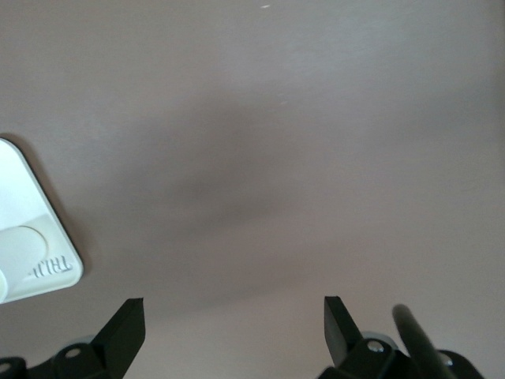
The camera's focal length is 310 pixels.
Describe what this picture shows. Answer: A robot's black gripper fingers reach in from the bottom over a plain greyish surface, with a white plastic object with raised lettering partly in view at the left edge.
What distance along the pointing axis separates the jaws from the point located at (20, 249)? Tell me briefly. Answer: 254 millimetres in the pointing direction.
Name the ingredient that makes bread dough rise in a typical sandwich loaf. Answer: Yeast
Relative to my fingertips, how far to the side is the point located at (20, 249)? Answer in a sentence. Answer: It's 312 millimetres left.
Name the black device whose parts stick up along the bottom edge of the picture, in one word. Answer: Gripper
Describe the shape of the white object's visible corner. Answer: The corner is smoothly rounded.
